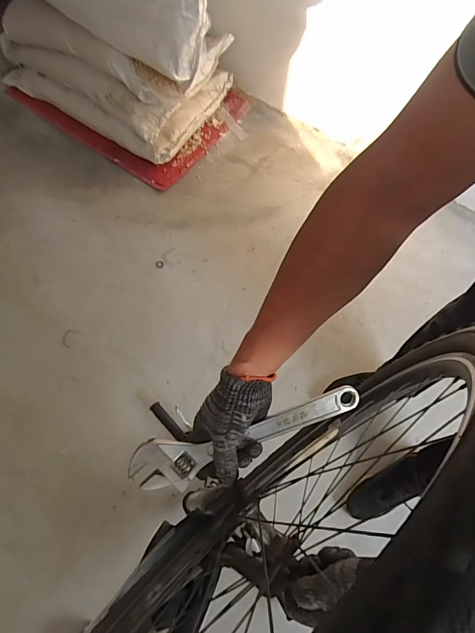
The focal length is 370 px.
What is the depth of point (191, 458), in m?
0.441
